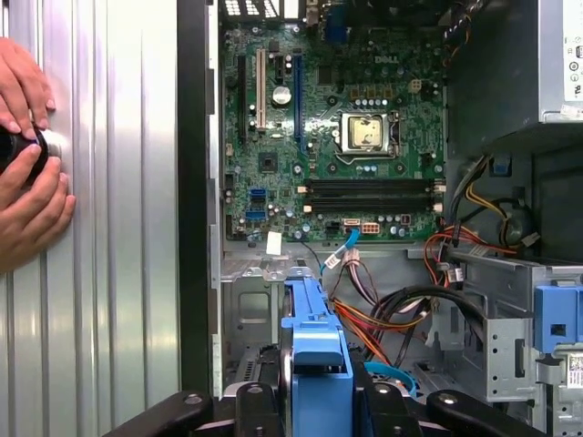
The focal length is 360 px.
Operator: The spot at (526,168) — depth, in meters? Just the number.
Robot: 0.413
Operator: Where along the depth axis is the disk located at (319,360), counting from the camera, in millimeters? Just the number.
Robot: 125
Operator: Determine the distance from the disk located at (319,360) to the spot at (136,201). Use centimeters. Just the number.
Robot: 35.6
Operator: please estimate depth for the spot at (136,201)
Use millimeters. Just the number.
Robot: 417
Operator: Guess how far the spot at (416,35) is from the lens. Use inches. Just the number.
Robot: 15.8
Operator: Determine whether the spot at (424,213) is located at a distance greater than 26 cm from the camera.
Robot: yes
